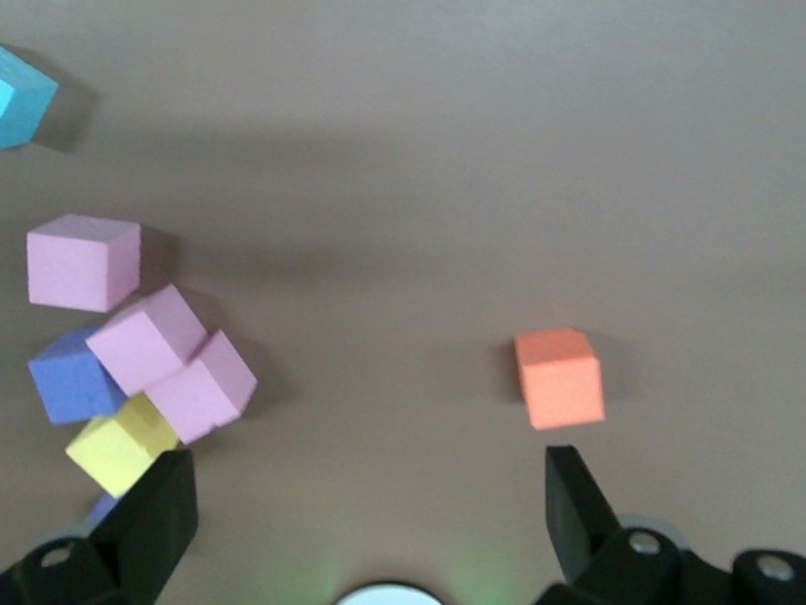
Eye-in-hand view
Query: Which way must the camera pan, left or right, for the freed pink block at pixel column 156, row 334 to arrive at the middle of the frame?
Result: left
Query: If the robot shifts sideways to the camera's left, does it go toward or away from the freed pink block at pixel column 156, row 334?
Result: toward
